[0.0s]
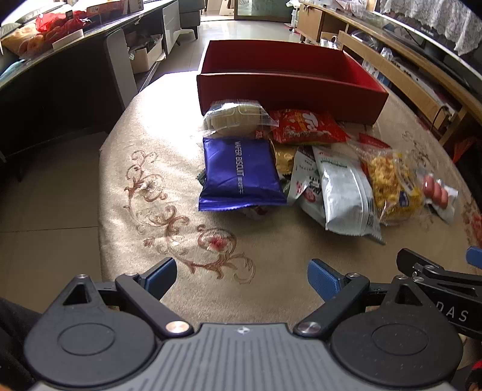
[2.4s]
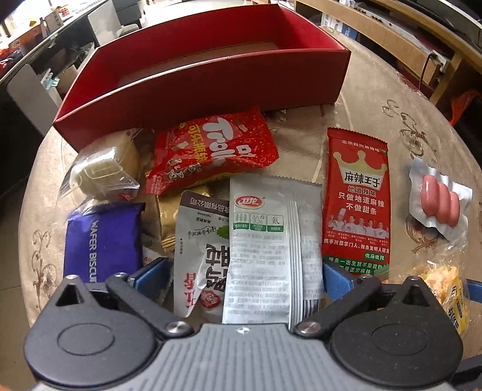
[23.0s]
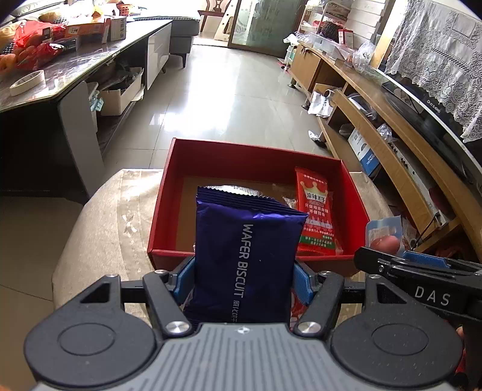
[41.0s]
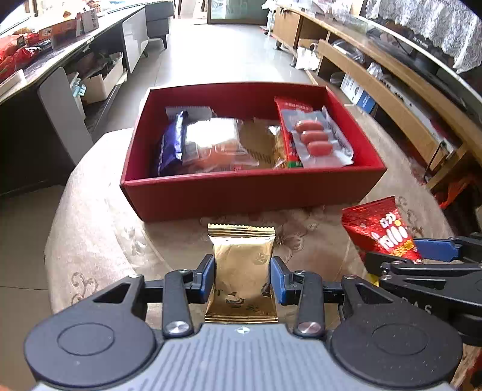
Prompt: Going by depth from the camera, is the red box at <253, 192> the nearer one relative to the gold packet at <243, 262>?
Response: nope

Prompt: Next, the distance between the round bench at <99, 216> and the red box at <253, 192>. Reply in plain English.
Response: They're about 18.5 cm apart.

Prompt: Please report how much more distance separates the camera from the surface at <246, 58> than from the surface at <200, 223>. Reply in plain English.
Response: That's about 92.5 cm.

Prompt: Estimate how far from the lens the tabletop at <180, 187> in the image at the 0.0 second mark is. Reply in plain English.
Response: Looks like 23.2 cm.

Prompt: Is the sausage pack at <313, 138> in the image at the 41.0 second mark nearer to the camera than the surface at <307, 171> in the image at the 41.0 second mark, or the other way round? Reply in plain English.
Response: The surface at <307, 171> in the image at the 41.0 second mark is in front.

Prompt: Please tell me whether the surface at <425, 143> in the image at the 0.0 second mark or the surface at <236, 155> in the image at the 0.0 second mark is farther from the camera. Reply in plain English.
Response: The surface at <425, 143> in the image at the 0.0 second mark, I'd say.

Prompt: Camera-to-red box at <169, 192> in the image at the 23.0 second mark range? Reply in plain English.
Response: Looks like 27.6 cm.

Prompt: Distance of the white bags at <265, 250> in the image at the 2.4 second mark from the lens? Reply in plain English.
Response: 12.4 cm.

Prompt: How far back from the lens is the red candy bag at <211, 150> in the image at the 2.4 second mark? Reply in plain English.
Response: Roughly 16.2 cm.

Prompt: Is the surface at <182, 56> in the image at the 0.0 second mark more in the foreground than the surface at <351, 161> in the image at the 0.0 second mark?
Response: nope

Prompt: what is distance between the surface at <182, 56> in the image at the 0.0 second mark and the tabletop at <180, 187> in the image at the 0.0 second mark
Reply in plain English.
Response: Approximately 127.8 cm.

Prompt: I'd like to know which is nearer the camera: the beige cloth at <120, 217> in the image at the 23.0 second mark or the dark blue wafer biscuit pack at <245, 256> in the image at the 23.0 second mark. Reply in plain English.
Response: The dark blue wafer biscuit pack is nearer.

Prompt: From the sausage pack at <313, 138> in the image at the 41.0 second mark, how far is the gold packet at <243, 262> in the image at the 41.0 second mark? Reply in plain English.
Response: Just about 17.7 cm.

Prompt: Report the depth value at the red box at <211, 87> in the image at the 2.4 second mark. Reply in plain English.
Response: I'd estimate 16.2 cm.

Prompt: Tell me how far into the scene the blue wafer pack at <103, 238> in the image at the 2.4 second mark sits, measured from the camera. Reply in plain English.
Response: 13.3 cm or so.

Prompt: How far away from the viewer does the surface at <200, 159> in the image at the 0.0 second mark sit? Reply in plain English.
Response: 25.2 cm or so.

